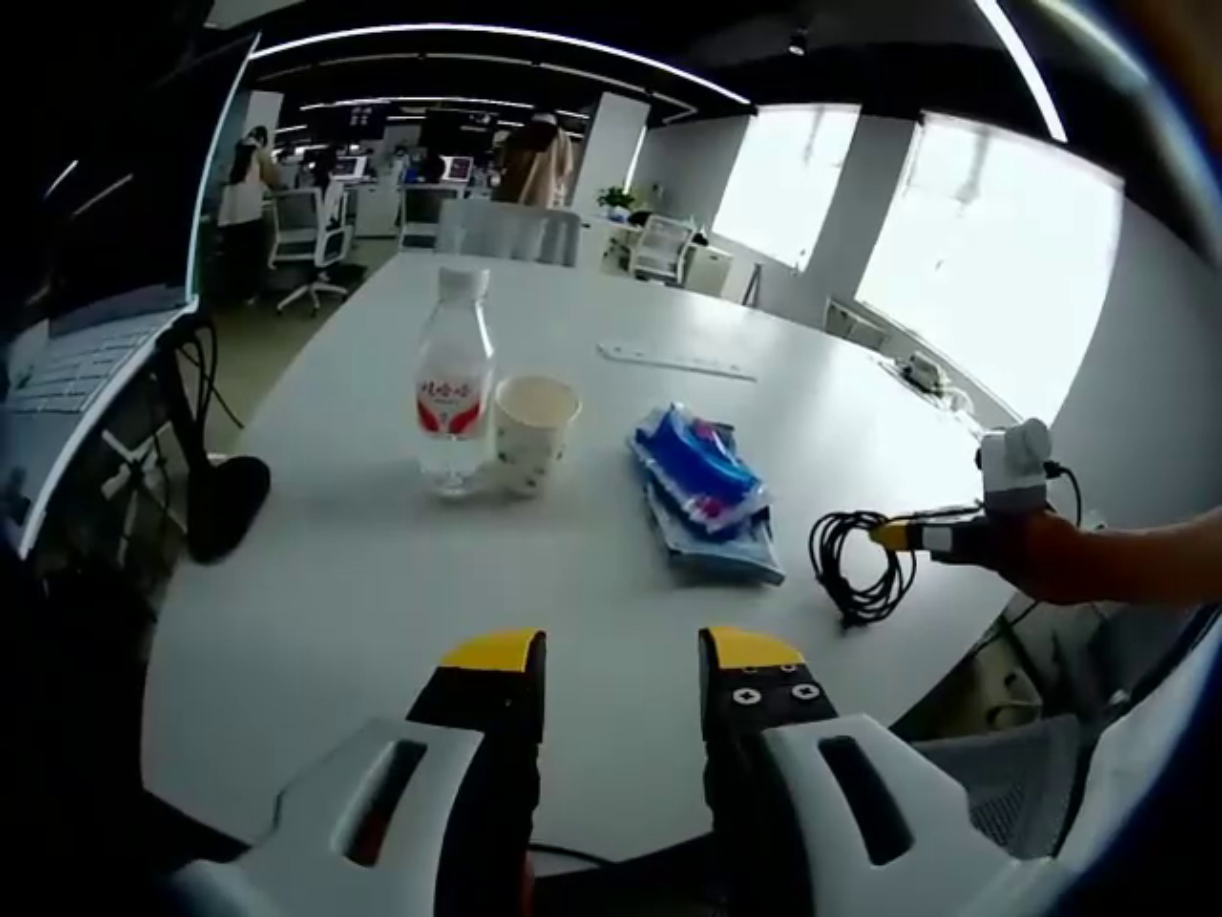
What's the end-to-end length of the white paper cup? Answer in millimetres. 95
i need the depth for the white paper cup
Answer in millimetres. 331
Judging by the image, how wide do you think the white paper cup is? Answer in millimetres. 53
